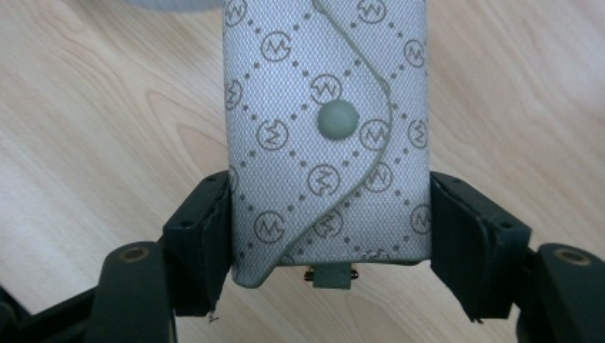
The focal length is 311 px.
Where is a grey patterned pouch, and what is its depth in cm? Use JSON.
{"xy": [327, 135], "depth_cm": 8.1}
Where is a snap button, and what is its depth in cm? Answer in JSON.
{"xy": [338, 119], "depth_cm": 8.0}
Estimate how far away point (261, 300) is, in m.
0.19
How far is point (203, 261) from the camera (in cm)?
6.9
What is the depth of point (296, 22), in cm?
8.1
